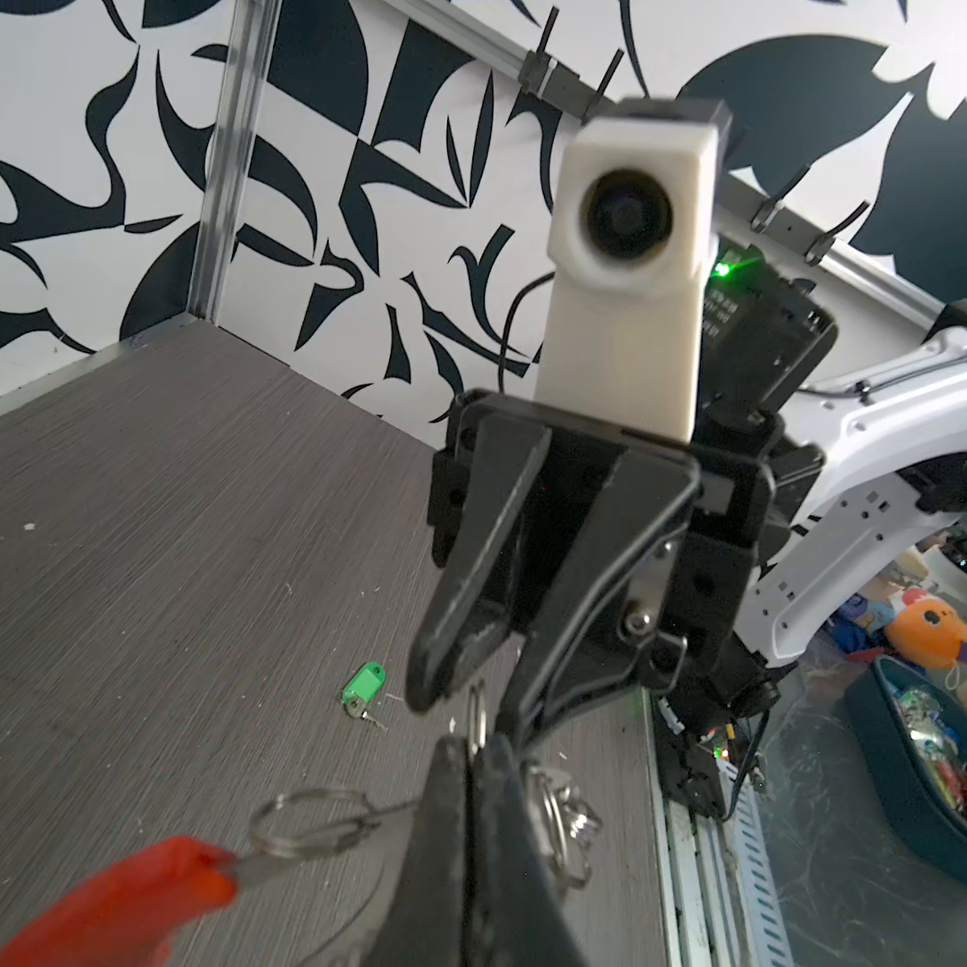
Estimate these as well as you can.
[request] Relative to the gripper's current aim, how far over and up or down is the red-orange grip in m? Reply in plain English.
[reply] That's 0.053 m to the left and 0.007 m down.
